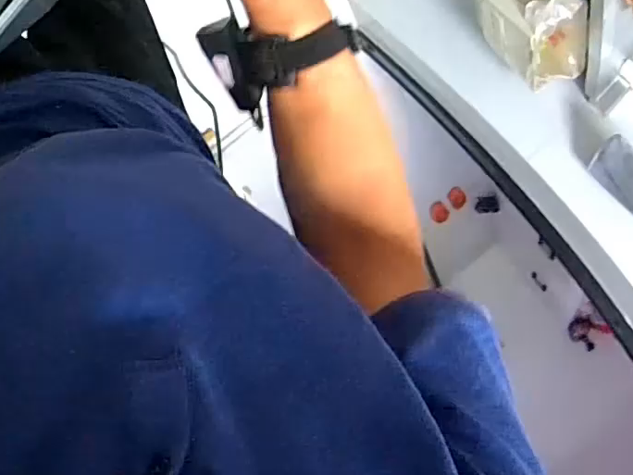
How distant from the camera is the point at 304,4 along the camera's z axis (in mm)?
364

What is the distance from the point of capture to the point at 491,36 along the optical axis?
1.324m

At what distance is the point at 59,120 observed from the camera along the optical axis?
1.286ft

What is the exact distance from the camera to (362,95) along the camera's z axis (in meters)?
0.383

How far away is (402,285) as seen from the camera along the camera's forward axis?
0.376 meters

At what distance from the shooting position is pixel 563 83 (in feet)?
4.320

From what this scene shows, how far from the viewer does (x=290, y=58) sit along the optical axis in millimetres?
366

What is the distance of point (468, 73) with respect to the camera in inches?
58.95

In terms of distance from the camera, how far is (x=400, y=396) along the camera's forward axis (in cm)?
24.6
